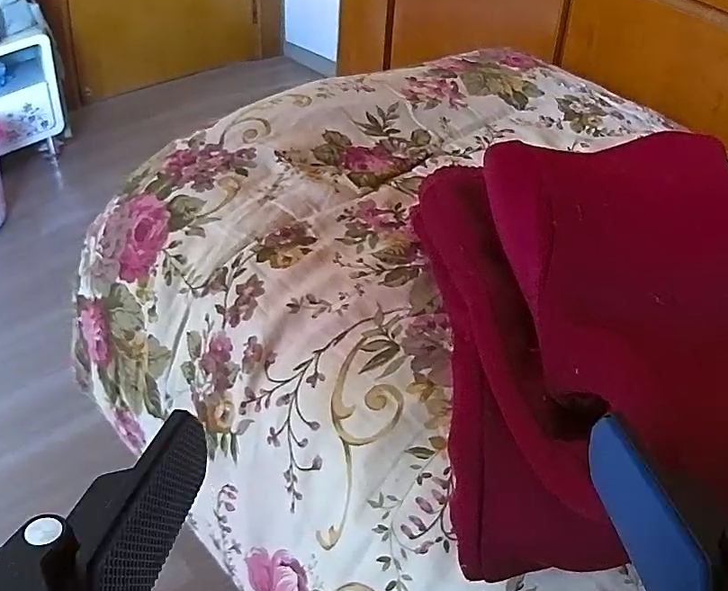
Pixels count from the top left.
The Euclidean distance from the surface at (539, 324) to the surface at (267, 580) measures two hundred thirteen millimetres.
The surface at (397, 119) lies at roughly four hundred forty-five millimetres from the camera.
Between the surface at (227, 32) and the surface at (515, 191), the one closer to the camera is the surface at (515, 191).
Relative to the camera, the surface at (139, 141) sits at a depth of one thousand six hundred forty-two millimetres.
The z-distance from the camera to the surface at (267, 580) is two hundred eighty-five millimetres.
